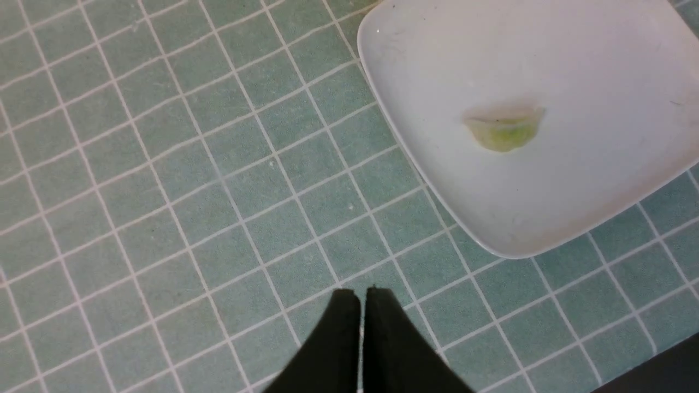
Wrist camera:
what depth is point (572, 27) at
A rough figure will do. roughly 405 mm
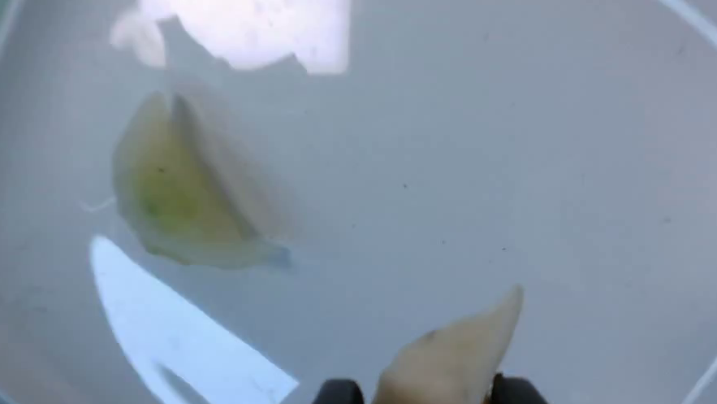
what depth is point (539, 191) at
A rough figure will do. roughly 203 mm
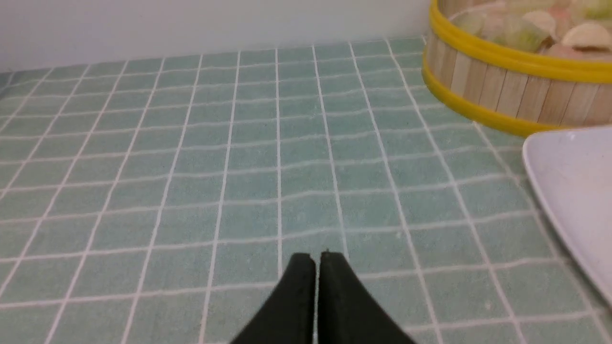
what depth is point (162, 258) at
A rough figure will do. roughly 309 mm
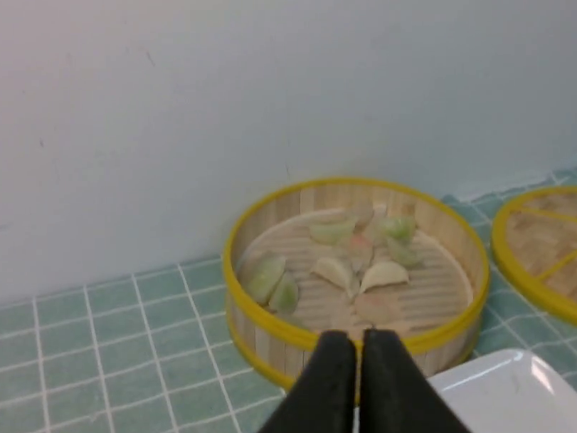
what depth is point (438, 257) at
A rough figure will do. roughly 677 mm
